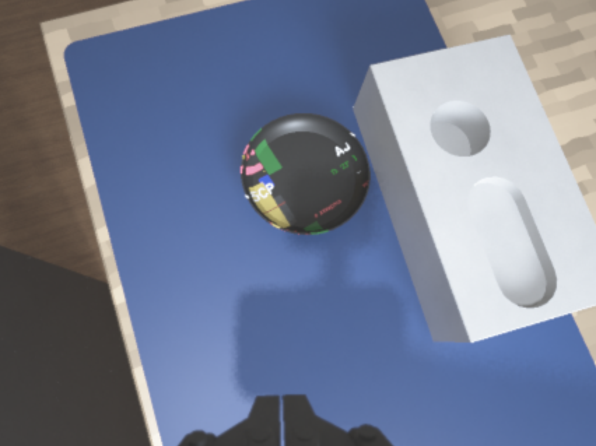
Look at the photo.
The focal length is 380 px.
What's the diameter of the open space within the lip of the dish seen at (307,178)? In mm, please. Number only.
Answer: 83
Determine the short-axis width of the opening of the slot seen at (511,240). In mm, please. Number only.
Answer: 34
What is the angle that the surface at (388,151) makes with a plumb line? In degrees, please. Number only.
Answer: 0
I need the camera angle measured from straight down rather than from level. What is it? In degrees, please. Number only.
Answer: 18
